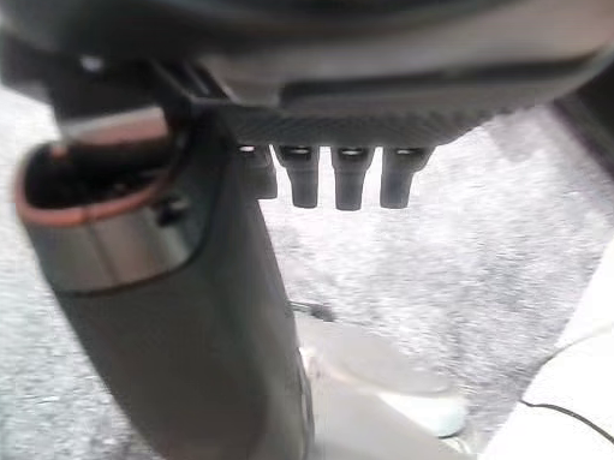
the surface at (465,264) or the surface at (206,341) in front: surface at (206,341)
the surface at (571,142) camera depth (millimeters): 673
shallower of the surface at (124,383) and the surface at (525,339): surface at (124,383)
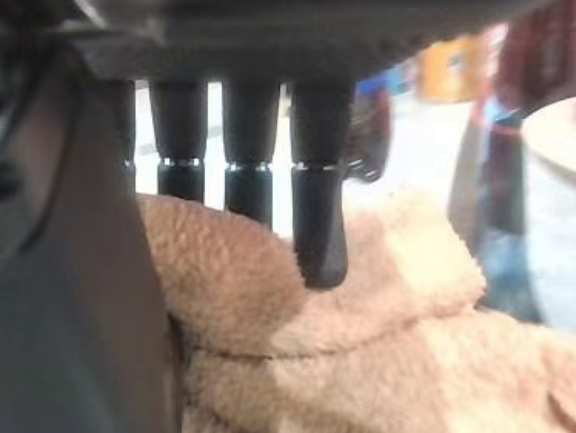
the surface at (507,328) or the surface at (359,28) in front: surface at (359,28)
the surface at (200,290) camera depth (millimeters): 84
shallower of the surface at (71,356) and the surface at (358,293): surface at (71,356)
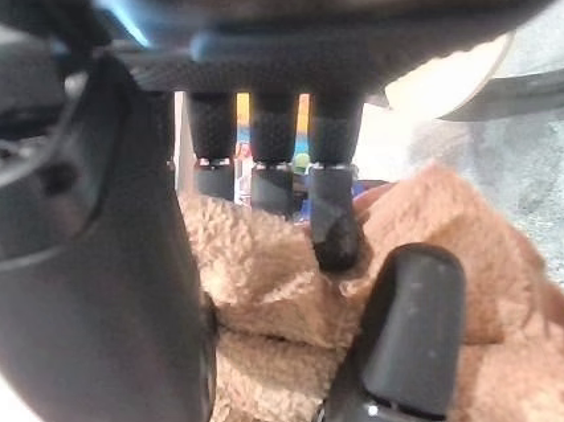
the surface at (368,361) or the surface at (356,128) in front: surface at (368,361)
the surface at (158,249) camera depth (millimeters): 65
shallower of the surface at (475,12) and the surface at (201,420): surface at (475,12)
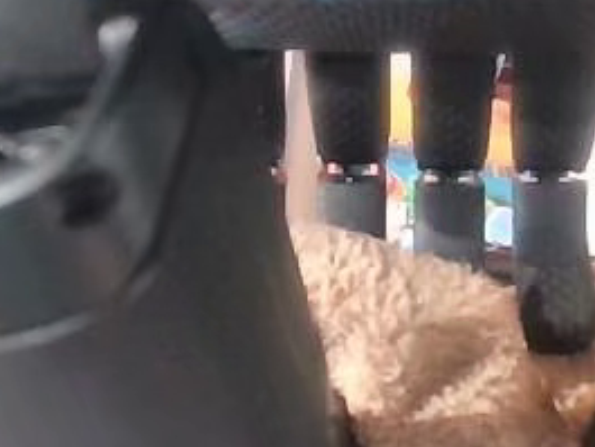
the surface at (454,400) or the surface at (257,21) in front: surface at (257,21)
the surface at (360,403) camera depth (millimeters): 102
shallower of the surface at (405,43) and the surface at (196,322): surface at (196,322)
